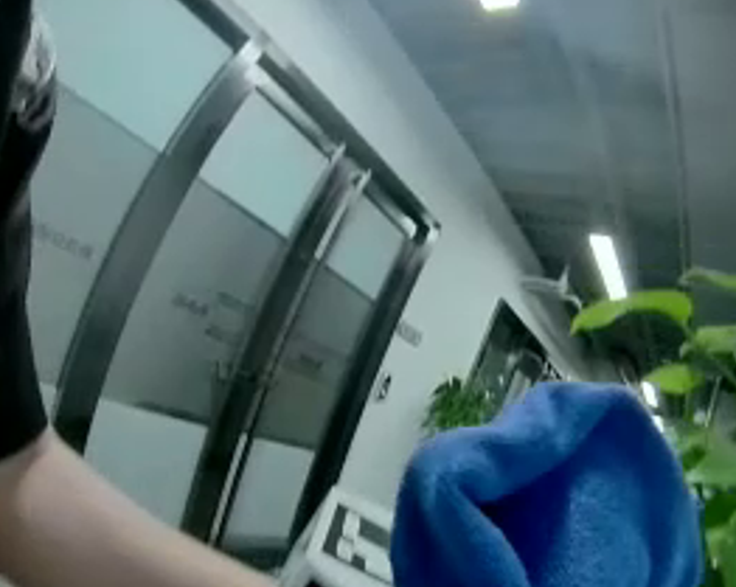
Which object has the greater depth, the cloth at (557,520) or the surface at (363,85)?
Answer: The surface at (363,85).
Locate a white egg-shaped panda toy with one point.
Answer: Not found.
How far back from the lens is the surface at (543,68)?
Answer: 2.43 m.
